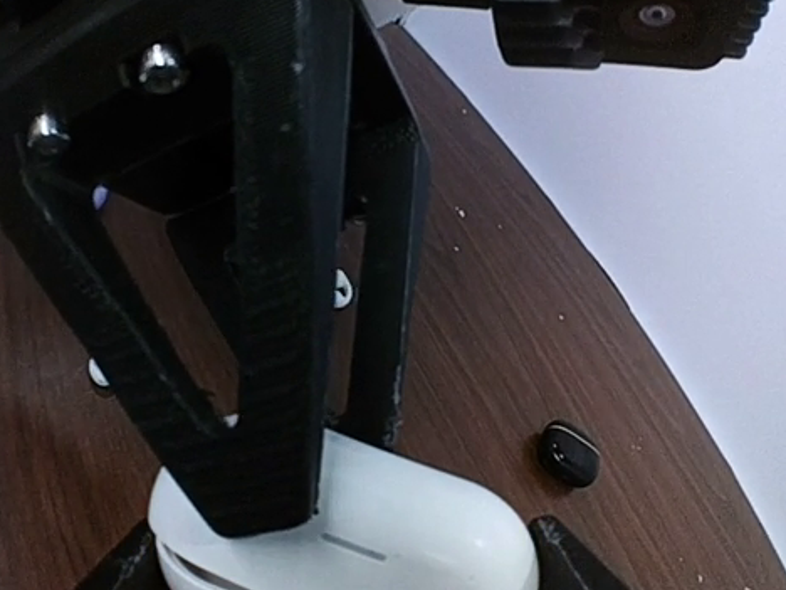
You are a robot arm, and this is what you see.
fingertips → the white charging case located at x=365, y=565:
21 mm
